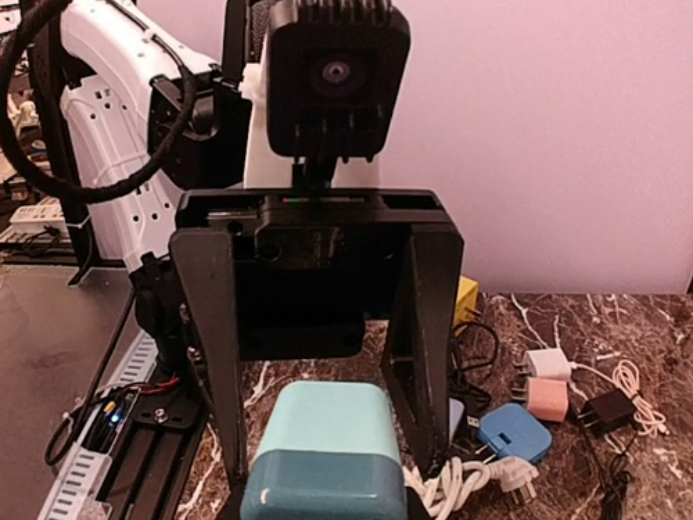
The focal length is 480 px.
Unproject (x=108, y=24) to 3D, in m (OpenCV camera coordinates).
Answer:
(-0.180, -0.182, 0.302)

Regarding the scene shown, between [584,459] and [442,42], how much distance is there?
18.87 inches

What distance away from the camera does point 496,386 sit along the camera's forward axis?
48.4 centimetres

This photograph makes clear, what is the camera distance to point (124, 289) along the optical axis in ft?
2.085

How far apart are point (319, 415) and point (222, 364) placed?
4.5 centimetres

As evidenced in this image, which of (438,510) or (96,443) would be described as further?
(96,443)

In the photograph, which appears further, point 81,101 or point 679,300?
point 679,300

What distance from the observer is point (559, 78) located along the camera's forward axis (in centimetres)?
53.0

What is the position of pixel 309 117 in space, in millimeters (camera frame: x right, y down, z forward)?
(-10, -40, 128)

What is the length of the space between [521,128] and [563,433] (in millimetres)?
368

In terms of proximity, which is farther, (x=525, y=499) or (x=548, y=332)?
(x=548, y=332)

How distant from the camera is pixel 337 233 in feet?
0.527

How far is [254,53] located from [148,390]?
0.383m

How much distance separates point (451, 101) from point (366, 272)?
438 millimetres

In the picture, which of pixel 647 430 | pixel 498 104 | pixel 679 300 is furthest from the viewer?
pixel 679 300

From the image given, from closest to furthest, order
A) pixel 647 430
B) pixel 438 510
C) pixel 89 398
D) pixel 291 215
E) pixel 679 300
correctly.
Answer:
pixel 291 215 < pixel 438 510 < pixel 647 430 < pixel 89 398 < pixel 679 300

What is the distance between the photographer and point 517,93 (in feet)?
1.784

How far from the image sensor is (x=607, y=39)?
49.9 cm

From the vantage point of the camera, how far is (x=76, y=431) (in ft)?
1.347

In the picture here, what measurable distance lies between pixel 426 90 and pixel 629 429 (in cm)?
44.8

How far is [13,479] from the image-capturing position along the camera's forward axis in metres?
0.351

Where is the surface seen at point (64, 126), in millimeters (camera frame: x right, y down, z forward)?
(-398, -192, 575)

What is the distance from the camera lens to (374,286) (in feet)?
0.613
